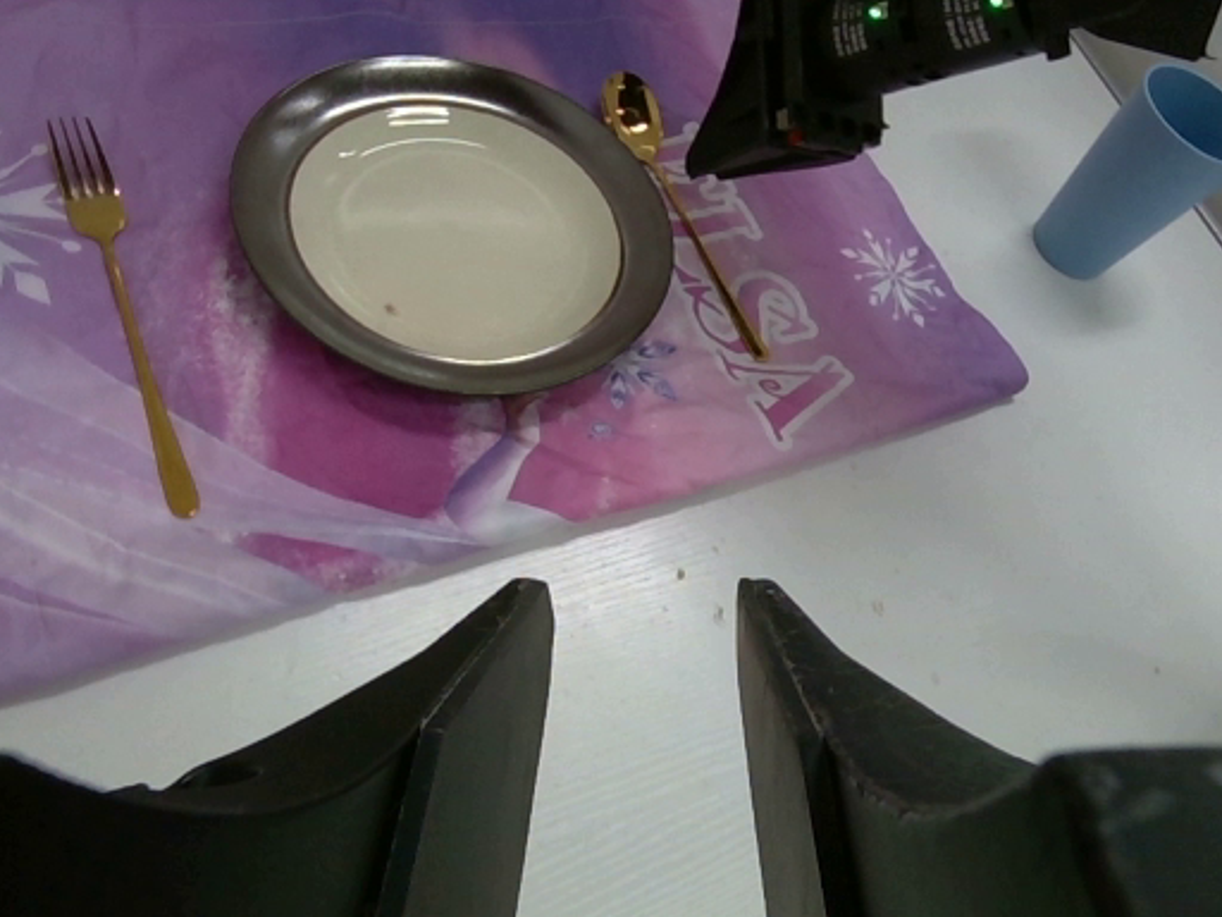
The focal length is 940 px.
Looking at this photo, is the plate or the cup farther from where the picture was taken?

The cup

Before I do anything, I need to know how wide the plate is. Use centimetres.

21.9 cm

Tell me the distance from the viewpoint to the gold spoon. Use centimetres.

57.0 cm

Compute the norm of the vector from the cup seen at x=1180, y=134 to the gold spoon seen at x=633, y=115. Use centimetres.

36.1 cm

